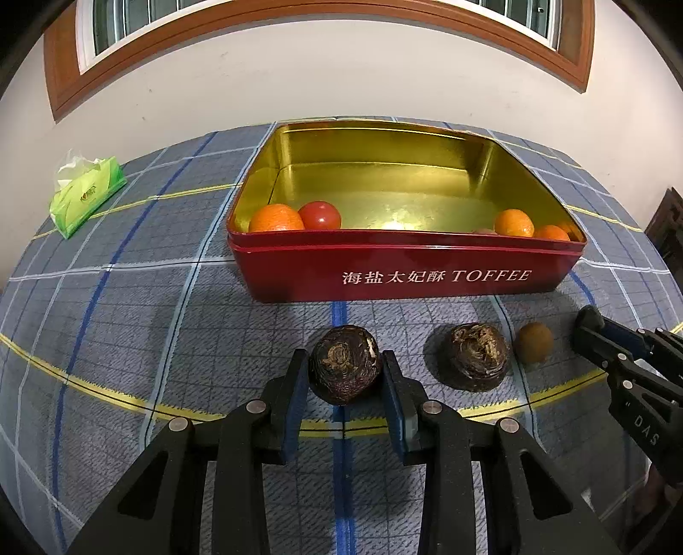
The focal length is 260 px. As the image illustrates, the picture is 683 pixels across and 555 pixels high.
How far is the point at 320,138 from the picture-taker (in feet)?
0.76

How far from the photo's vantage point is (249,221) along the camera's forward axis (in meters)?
0.15

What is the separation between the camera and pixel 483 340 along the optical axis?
0.355ft

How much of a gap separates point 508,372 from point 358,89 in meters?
0.57

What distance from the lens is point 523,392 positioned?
113 millimetres

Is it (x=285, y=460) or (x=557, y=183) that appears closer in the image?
(x=285, y=460)

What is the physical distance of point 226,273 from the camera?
16.5 centimetres

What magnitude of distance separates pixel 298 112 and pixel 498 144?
43.0 cm

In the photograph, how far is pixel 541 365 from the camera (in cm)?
12.2

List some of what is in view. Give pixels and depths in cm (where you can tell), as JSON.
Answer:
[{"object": "green tissue pack", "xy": [87, 194]}, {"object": "worktop", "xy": [128, 324], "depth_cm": 13.7}, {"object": "orange", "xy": [275, 219], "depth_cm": 13.8}, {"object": "red toffee tin", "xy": [405, 273], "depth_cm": 13.4}, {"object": "red tomato", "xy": [320, 215], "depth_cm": 16.0}, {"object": "small brown kiwi", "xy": [533, 343], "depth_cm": 11.4}]

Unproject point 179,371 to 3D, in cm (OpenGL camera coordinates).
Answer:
(-9.1, -4.6, -12.1)

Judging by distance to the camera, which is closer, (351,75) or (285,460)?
(285,460)

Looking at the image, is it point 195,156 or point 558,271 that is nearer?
point 558,271

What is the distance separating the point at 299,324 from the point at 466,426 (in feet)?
0.33

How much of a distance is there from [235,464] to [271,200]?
204mm

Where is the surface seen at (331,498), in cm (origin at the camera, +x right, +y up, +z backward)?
(-0.5, -9.0, -8.6)

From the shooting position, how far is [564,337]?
13.2 centimetres

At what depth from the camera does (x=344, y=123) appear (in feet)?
0.72
